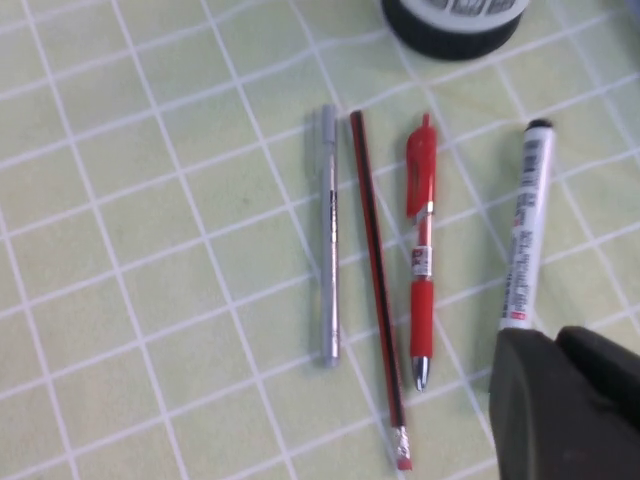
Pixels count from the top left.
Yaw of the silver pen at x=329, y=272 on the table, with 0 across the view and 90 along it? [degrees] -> 90
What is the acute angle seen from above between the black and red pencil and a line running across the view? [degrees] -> 84
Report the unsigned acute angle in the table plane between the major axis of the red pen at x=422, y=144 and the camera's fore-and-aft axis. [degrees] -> 1
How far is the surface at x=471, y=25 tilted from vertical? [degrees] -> 7
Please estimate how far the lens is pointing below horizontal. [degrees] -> 75
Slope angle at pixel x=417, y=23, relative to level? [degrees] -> 90
